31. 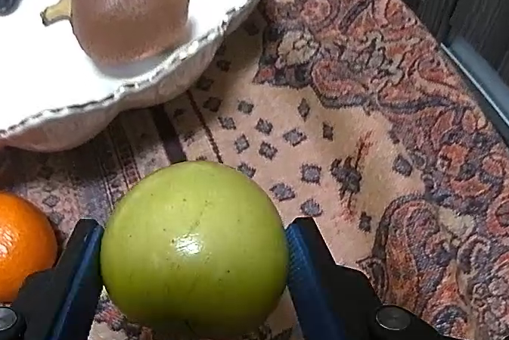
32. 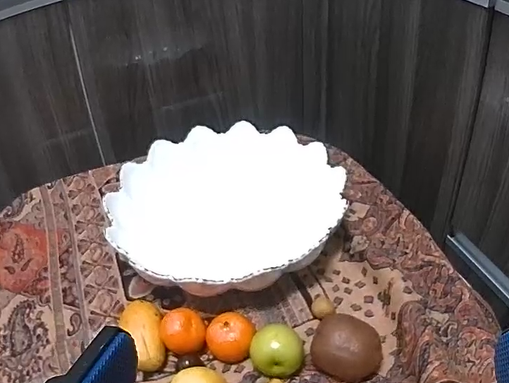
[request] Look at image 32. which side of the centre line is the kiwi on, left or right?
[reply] right
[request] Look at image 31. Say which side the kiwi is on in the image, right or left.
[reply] left
